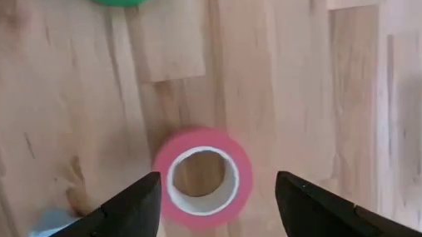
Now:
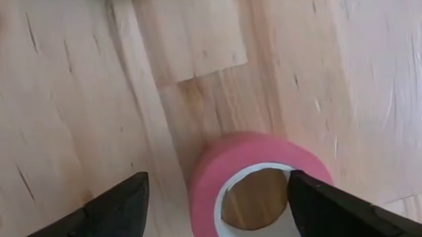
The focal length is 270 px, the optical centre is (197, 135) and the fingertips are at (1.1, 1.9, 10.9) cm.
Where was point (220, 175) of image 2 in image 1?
[175, 149]
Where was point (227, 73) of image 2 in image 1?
[189, 81]
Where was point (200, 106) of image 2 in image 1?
[167, 102]
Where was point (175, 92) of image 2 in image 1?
[150, 89]
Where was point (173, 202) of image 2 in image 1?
[138, 167]
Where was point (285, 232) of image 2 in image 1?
[217, 198]
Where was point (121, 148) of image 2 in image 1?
[105, 126]
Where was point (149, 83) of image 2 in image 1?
[131, 80]
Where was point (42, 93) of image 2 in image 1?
[49, 78]
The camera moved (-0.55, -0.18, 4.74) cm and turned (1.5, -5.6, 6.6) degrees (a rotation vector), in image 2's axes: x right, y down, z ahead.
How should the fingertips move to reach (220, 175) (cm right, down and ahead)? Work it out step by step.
Same point in image 1: (175, 149)
Lens distortion: small, but the shift is too small to rely on once the turn is undone
Depth: about 10.2 cm
Right of the camera = (x - centre x) * depth / focal length = (220 - 197) * 10.2 / 270 = 0.9 cm
Down from the camera = (y - centre y) * depth / focal length = (175 - 135) * 10.2 / 270 = 1.5 cm
Offset = (right, down, depth) - fingertips = (0.9, 1.5, 10.2) - (1.1, 1.9, 10.9) = (-0.2, -0.4, -0.7) cm
Between the fingers? yes
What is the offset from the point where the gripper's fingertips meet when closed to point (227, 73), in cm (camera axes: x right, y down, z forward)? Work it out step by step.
Same point in image 1: (189, 81)
Lens distortion: small, but the shift is too small to rely on once the turn is undone
Depth: about 12.2 cm
Right of the camera = (x - centre x) * depth / focal length = (227 - 197) * 12.2 / 270 = 1.4 cm
Down from the camera = (y - centre y) * depth / focal length = (73 - 135) * 12.2 / 270 = -2.8 cm
Offset = (right, down, depth) - fingertips = (1.4, -2.8, 12.2) - (1.1, 1.9, 10.9) = (0.3, -4.7, 1.3) cm
Between the fingers? no
